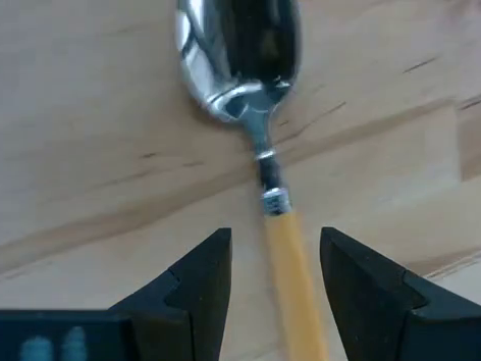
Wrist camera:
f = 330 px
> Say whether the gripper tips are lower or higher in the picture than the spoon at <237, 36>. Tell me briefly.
In the picture, the gripper tips appear lower than the spoon at <237, 36>.
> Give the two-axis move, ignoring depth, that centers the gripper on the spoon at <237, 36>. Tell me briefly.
1.4 centimeters to the left and 6.5 centimeters up, roughly.
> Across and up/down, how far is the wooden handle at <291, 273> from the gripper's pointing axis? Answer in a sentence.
The alignment correction needed for the wooden handle at <291, 273> in the gripper frame is 0.9 centimeters to the right and 3.4 centimeters down.
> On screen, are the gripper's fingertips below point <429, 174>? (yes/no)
Yes.
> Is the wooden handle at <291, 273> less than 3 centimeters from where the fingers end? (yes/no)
no
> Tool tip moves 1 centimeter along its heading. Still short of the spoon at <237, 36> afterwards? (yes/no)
yes
